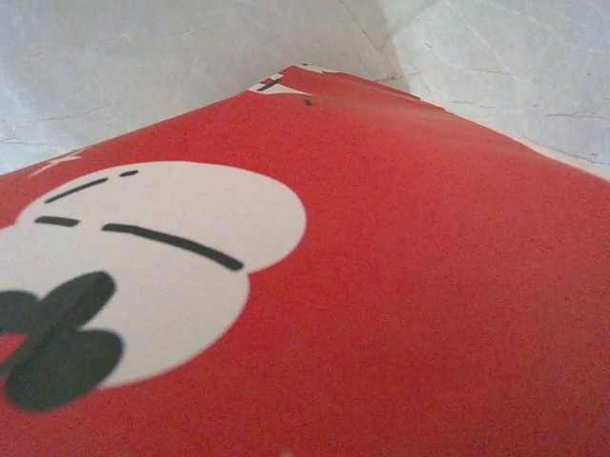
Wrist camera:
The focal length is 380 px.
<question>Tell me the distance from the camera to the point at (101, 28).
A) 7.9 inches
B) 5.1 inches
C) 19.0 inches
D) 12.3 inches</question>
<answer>A</answer>
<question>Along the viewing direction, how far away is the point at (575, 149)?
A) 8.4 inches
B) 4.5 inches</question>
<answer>A</answer>
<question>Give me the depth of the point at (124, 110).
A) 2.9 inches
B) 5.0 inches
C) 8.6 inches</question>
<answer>C</answer>
